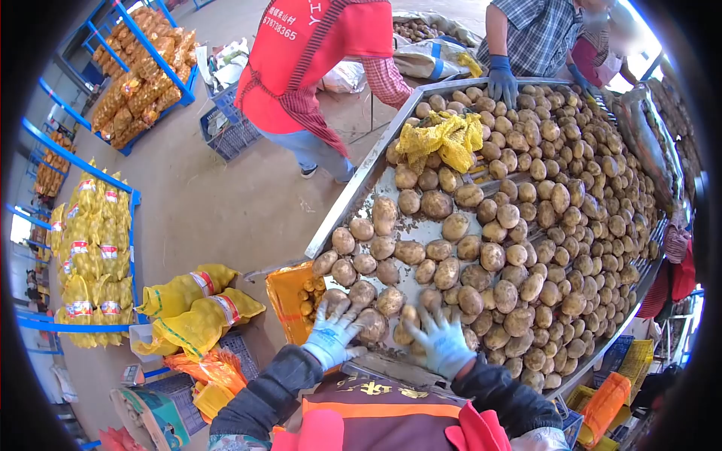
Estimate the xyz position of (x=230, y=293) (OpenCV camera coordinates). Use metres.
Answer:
(-0.712, 0.347, 1.123)

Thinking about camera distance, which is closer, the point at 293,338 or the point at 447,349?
the point at 447,349

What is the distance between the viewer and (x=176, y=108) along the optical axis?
1.646 m

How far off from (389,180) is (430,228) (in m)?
0.160

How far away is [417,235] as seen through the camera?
54.3 cm

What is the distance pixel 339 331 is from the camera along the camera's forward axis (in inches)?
16.80

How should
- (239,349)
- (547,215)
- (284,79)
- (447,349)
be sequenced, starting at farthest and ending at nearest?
(239,349) > (284,79) > (547,215) > (447,349)

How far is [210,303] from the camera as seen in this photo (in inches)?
36.22

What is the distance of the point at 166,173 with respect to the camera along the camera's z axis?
148.4cm

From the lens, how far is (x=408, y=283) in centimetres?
52.5

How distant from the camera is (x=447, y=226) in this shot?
493 millimetres

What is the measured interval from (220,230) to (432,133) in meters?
1.476

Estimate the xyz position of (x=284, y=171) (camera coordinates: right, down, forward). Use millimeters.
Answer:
(-481, -395, 1425)

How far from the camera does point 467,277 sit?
18.48 inches

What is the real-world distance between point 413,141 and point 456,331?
41.0 cm

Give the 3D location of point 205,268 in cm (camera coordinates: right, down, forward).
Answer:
(-89.4, 21.5, 113.8)

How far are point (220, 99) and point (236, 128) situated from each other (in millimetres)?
305

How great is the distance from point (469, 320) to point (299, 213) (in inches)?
44.07

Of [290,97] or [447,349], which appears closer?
[447,349]

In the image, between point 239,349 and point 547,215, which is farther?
point 239,349

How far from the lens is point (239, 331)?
1212mm

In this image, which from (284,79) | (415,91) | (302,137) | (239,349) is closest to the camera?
(284,79)

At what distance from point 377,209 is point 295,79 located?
0.427 metres
